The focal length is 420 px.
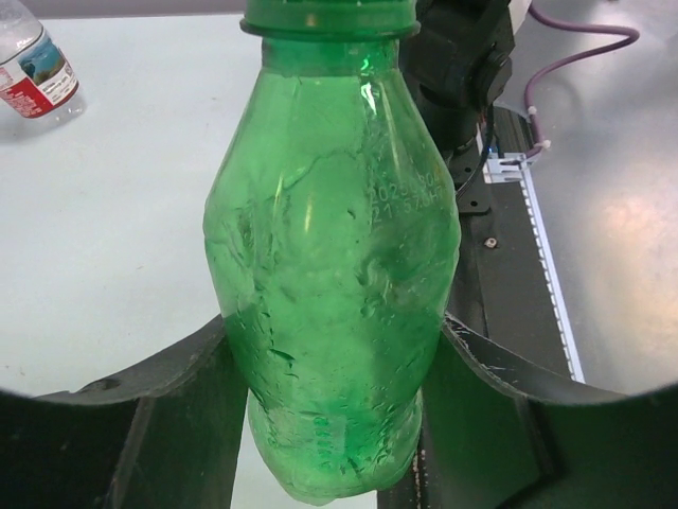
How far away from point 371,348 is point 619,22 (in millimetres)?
639

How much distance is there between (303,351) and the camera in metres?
0.09

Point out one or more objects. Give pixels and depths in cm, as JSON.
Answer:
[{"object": "green bottle", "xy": [331, 298], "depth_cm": 8.4}]

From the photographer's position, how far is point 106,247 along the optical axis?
386 mm

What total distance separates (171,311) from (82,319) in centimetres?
7.7

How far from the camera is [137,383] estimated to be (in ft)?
0.25

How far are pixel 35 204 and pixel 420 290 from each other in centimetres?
46.1

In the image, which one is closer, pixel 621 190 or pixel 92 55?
pixel 621 190

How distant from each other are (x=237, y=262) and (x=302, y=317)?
0.02m

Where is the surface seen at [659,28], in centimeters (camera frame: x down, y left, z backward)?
(-28.8, -39.8, -51.7)

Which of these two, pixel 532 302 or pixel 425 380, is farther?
pixel 532 302

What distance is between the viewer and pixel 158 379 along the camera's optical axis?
0.08 metres

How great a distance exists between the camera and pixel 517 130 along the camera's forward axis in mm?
442

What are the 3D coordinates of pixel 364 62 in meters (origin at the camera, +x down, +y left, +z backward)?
(-0.035, -0.004, -0.074)

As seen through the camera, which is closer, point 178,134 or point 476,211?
point 476,211

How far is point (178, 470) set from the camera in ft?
0.25

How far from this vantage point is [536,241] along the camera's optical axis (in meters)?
0.38

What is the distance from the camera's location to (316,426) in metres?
0.11
